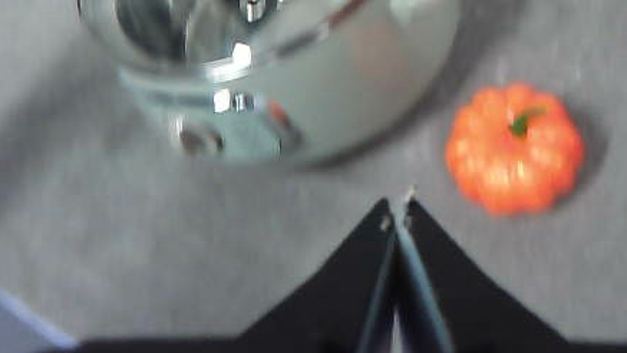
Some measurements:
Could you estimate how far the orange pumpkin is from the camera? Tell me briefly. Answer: Close to 38.1 cm.
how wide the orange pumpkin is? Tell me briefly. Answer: Best guess: 7.9 cm.
